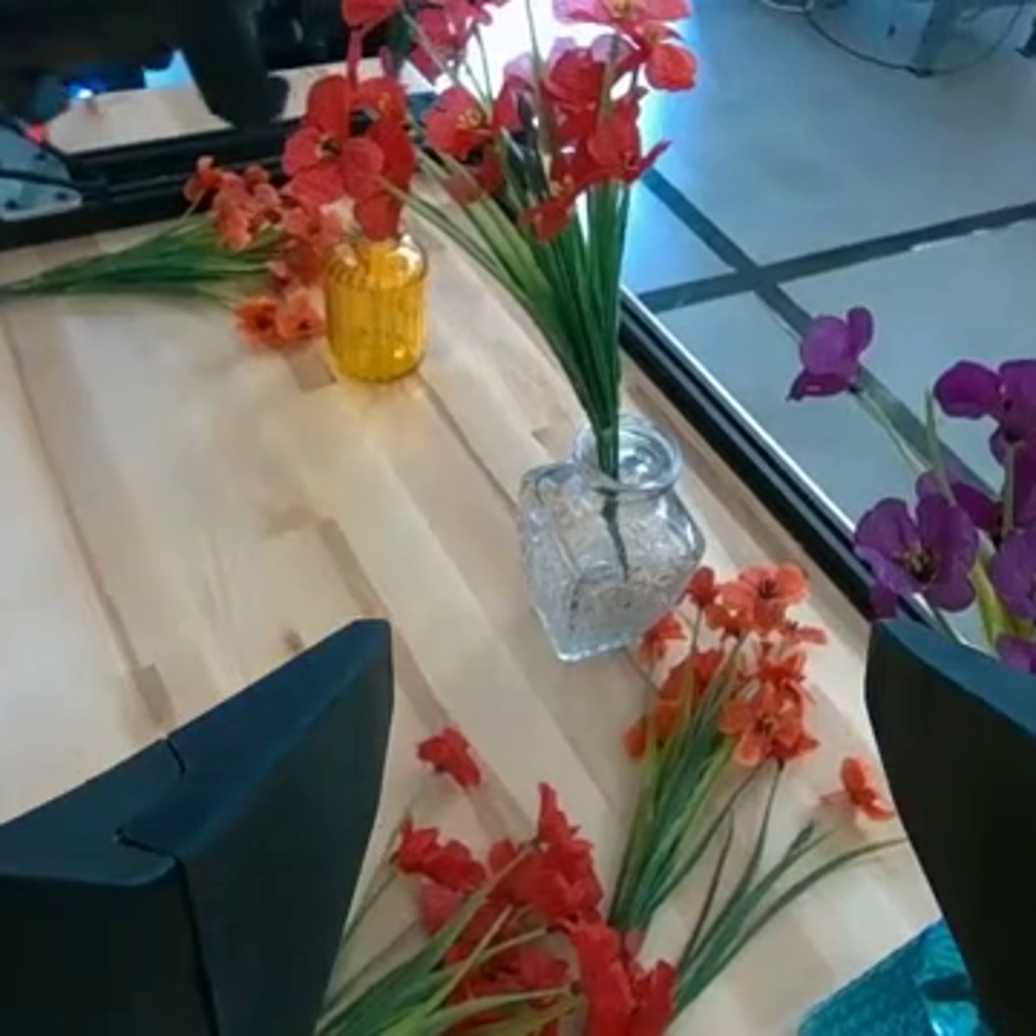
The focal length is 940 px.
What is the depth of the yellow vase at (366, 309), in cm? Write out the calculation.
Actual size ≈ 5.9 cm
Endpoints: (326, 309), (424, 309)
Apparent size = 424 - 326 = 98 px
Distance = focal length * actual size / apparent size = 940 * 5.9 / 98 = 56.6 cm
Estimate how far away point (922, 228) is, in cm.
248.8
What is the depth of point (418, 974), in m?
0.335
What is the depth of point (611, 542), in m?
0.401
